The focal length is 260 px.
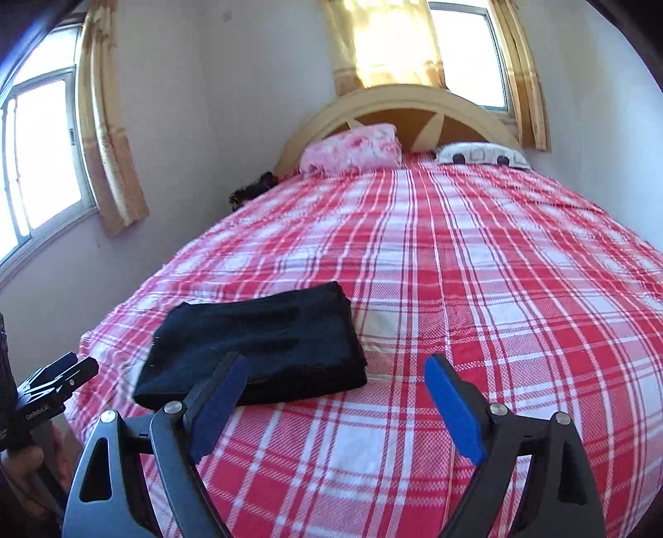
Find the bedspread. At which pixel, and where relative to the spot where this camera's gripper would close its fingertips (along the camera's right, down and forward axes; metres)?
(477, 269), offset (0.230, -0.061, 0.234)

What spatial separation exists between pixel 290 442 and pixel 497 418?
19.3 cm

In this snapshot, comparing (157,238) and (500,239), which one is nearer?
(500,239)

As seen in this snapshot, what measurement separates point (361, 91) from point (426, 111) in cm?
45.9

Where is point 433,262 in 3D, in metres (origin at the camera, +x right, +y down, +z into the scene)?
(0.167, -0.038, 0.403)

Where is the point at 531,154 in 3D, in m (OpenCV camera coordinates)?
(1.459, -0.961, 1.257)

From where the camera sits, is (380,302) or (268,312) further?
(380,302)

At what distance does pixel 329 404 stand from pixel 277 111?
79.79 inches

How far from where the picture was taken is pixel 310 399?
0.234m

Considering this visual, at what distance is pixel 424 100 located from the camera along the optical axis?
128.9 centimetres

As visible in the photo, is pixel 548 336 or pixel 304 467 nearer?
pixel 304 467

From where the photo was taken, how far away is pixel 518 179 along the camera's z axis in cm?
85.0

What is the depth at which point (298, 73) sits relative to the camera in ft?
4.550

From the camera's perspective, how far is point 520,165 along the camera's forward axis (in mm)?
1016

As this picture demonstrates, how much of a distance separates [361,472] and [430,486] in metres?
0.058

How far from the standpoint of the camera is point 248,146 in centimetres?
177.8

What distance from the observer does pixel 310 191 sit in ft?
3.303

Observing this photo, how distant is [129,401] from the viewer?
0.243 metres
